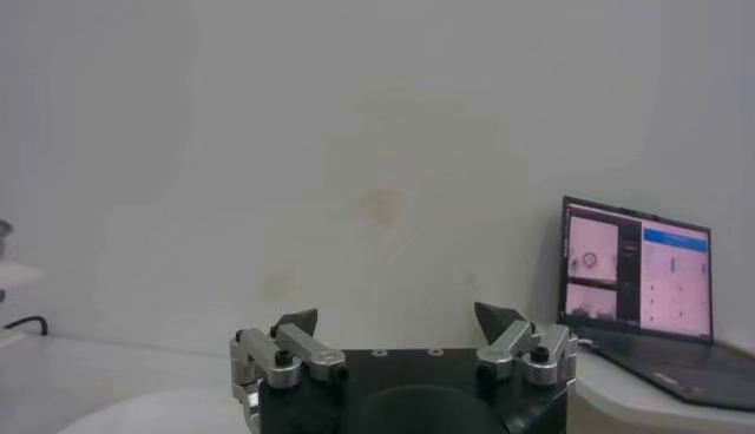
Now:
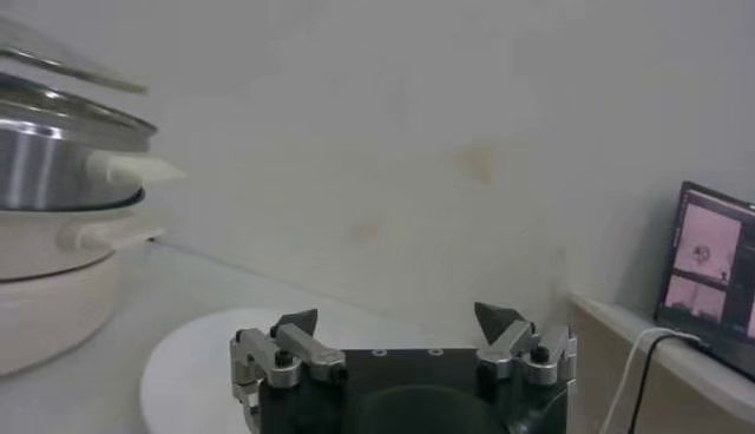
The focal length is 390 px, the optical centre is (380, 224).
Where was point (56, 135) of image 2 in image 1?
out of view
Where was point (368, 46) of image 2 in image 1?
[254, 110]
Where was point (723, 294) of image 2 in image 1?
[614, 293]
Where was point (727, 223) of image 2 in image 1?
[606, 229]
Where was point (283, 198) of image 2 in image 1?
[188, 267]
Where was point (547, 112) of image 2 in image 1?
[433, 151]
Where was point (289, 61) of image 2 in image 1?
[177, 133]
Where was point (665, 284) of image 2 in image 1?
[563, 293]
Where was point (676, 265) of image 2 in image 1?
[570, 274]
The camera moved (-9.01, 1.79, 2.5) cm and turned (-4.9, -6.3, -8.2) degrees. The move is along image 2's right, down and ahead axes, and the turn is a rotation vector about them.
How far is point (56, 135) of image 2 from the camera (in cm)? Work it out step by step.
Same point in image 1: out of view, so can't triangulate
Depth by eye ≈ 27.7 cm
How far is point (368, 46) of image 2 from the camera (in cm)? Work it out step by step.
Same point in image 1: (254, 110)
Lens distortion: small
With the camera's turn undone = (254, 110) rotated by (4.9, 6.3, 8.2) degrees = (316, 62)
Shift in x = 316 - 368 = -52 px
Pixels from centre = 316 - 380 = -64 px
Depth = (focal length · move right - pixels from centre · move ahead) / shift = (390 · (-9.01) - (-64) · 2.5) / (-52) = (-3513.9 - (-160)) / (-52) = -3353.9 / (-52) = 64.5 cm
